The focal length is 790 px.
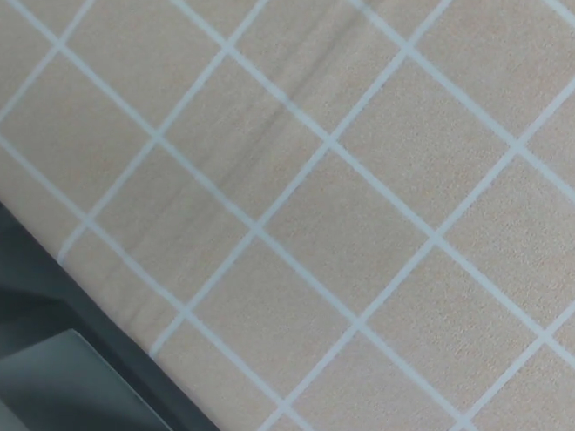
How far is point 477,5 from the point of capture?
252 millimetres

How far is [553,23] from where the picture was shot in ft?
0.800

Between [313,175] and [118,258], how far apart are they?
0.079m

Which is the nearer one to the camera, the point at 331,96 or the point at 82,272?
the point at 331,96

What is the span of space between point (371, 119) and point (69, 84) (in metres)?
0.112

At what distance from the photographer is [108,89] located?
29.5 centimetres

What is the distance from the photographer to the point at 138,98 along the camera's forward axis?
0.956ft

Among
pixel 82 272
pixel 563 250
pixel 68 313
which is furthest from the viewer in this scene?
pixel 68 313

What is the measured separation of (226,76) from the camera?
28.0 cm

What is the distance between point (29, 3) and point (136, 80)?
5.0 cm

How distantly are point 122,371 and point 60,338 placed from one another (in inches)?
2.38

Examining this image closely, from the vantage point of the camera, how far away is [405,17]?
0.259m

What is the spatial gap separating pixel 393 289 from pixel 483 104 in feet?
0.222

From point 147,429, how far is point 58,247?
0.780 ft

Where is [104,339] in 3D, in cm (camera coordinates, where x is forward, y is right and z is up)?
(57.0, -12.6, -8.7)

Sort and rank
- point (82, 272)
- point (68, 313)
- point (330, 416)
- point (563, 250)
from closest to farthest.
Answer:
point (563, 250), point (330, 416), point (82, 272), point (68, 313)

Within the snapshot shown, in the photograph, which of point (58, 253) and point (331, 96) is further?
point (58, 253)

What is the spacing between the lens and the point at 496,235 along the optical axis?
0.251 m

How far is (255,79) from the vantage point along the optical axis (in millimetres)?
277

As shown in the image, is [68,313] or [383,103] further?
[68,313]

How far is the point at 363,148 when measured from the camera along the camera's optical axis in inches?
10.44

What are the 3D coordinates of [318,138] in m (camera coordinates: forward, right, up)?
(0.270, 0.011, 0.026)

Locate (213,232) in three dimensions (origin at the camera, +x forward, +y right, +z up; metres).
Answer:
(0.284, -0.026, -0.006)
